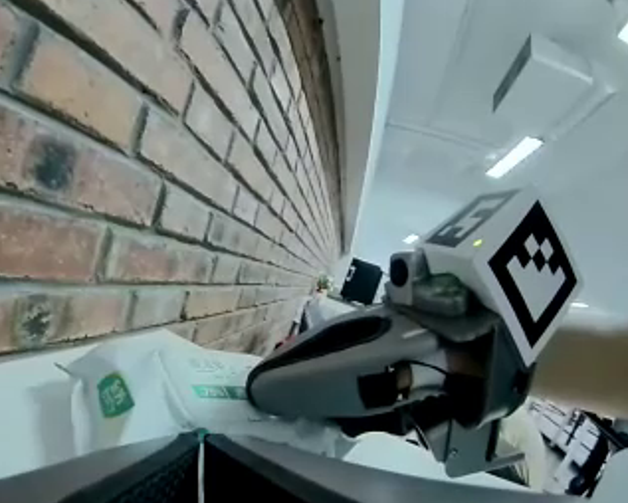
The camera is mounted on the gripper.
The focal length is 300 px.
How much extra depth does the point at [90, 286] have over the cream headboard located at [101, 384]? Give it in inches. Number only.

not visible

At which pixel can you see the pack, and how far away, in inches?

[161, 385], 5.4 in

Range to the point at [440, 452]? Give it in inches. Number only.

6.6

